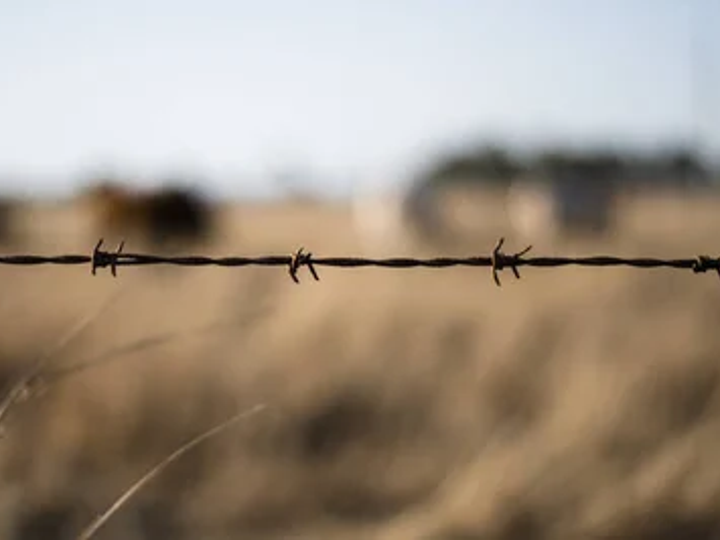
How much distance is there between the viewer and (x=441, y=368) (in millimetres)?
6919

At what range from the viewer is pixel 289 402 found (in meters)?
6.11

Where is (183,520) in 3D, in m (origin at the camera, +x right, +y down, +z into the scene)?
(-0.85, 1.21, 4.67)

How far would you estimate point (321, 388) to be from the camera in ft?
20.6

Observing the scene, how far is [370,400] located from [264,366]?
3.11 feet

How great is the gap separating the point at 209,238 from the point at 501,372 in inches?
685

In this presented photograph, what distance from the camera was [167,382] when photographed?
602cm

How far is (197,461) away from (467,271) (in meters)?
7.44

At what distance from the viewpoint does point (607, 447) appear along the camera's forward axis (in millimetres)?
5071

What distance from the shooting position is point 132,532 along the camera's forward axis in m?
4.30

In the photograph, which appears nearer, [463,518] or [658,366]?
[463,518]

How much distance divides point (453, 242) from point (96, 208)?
29.4 ft

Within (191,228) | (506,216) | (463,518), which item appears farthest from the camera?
(506,216)

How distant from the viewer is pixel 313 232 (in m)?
27.1

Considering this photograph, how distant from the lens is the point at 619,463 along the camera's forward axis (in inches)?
192

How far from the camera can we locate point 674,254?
14.3m

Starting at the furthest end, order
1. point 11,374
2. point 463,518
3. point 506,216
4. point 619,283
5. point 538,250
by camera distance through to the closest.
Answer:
point 506,216, point 538,250, point 619,283, point 11,374, point 463,518

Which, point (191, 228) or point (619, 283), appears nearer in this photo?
point (619, 283)

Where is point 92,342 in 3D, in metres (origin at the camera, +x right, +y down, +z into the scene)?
(-2.00, 0.54, 7.20)

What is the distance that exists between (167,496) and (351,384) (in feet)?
5.87

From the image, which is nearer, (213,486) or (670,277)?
(213,486)

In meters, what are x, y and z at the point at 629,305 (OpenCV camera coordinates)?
(2.07, 0.27, 7.67)

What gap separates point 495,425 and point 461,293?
396 centimetres
